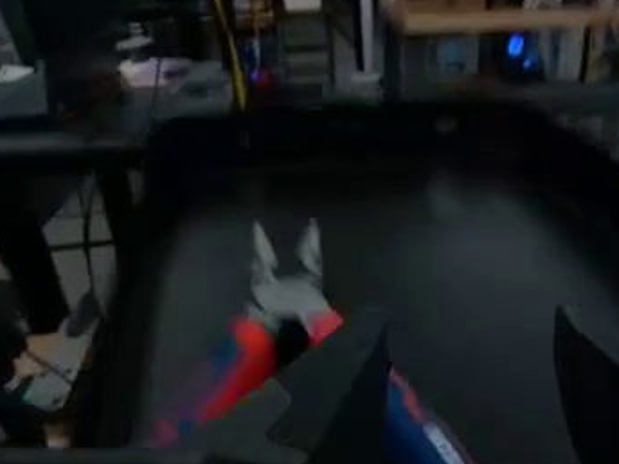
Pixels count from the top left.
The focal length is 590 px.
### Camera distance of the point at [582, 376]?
roughly 8.6 centimetres

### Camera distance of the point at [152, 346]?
roughly 23.5 centimetres

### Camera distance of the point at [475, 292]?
roughly 25.4 centimetres

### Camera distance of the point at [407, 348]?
roughly 22.6 centimetres

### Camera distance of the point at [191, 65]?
roughly 146.3 centimetres

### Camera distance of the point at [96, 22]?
roughly 112.0 centimetres

